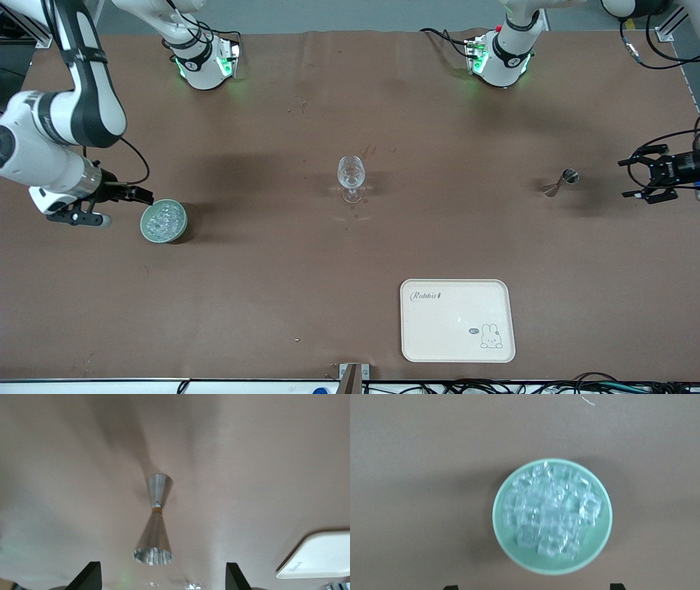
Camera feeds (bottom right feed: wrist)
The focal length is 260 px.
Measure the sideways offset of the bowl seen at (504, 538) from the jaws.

4.4 centimetres left

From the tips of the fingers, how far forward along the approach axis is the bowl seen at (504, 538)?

13.7 centimetres

